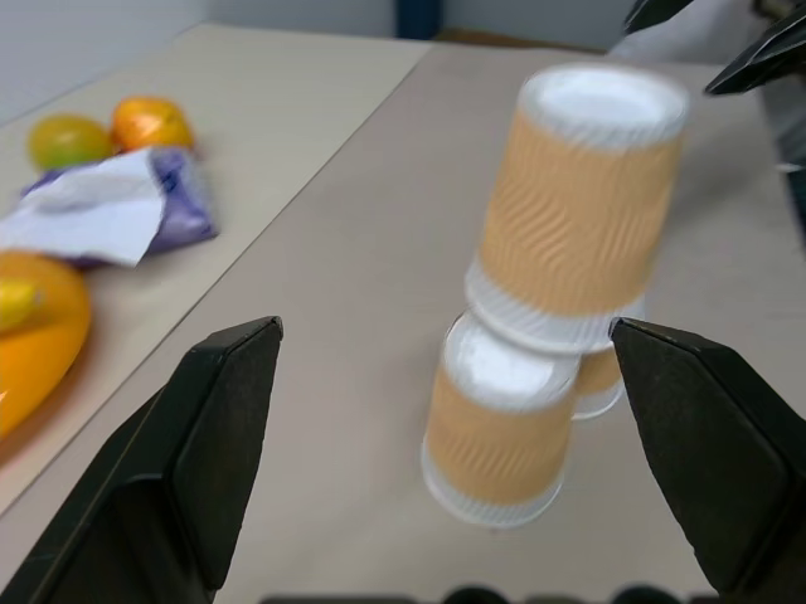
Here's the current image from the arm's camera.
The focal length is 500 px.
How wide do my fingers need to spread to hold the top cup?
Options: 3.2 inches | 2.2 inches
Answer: 2.2 inches
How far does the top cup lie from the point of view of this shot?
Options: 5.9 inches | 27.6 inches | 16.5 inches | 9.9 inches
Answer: 5.9 inches
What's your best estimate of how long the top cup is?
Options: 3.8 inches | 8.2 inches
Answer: 3.8 inches
